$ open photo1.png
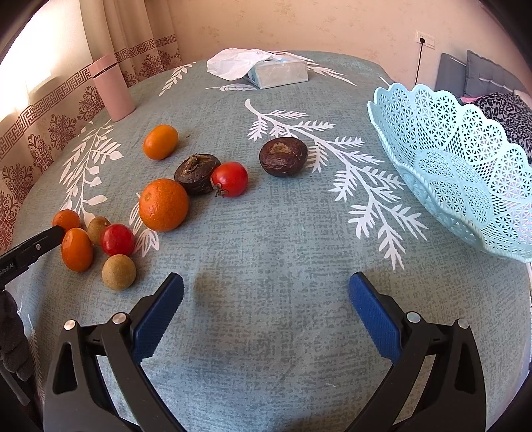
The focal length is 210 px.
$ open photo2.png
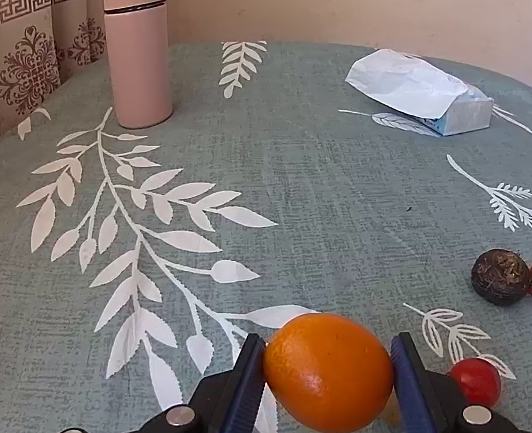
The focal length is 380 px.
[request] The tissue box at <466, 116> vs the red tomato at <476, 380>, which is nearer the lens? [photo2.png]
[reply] red tomato
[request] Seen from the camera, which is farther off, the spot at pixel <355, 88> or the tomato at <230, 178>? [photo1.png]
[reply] spot at pixel <355, 88>
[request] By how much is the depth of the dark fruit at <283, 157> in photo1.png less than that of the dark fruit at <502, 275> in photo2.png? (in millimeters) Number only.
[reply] 47
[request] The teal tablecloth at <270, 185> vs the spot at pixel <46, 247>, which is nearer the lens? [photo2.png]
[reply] spot at pixel <46, 247>
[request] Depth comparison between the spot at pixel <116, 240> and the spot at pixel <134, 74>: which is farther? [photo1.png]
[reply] spot at pixel <134, 74>
